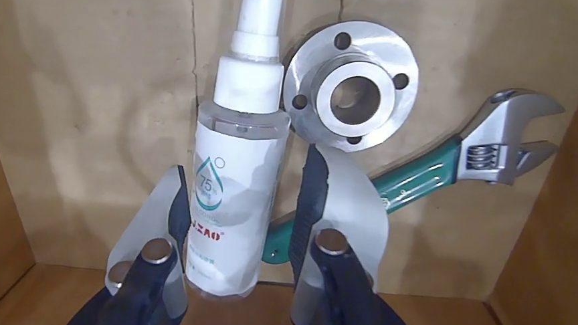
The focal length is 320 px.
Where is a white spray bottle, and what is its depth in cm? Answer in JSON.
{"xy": [243, 130], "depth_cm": 12.5}
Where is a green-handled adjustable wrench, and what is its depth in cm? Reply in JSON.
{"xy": [490, 152], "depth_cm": 14.2}
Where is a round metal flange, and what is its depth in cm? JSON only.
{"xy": [332, 78], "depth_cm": 12.9}
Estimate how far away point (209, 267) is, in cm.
15.0
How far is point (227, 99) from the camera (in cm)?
12.8
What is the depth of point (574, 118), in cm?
13.8
